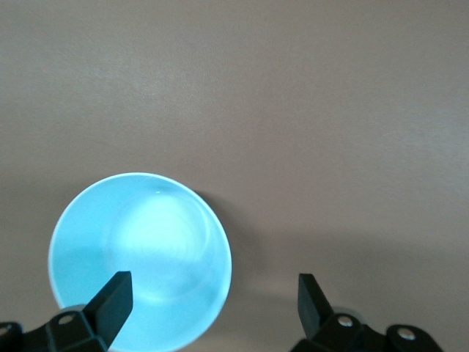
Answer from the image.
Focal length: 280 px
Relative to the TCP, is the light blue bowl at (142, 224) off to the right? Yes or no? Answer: No.
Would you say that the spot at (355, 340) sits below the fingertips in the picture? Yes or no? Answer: Yes.
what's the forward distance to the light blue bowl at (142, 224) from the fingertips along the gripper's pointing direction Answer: 60mm.
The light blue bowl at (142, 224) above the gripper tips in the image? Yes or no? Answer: Yes.
